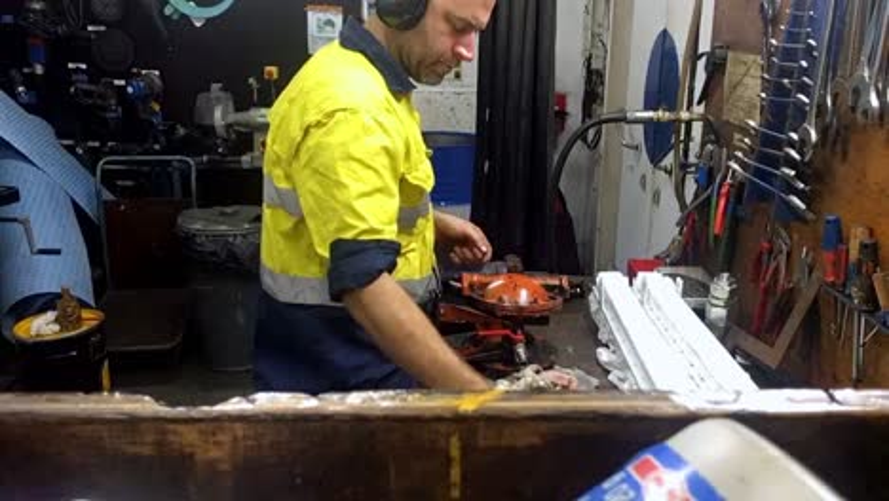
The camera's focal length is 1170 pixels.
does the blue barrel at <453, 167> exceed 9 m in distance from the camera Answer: no
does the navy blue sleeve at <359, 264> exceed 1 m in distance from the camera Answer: yes
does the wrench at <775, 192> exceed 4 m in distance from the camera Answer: no
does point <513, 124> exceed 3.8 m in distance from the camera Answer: yes
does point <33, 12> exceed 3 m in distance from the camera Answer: yes
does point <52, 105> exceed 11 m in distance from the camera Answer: no
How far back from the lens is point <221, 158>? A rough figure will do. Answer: 5.0 m
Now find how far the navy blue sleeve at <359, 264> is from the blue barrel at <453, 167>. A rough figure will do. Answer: 2.2 m
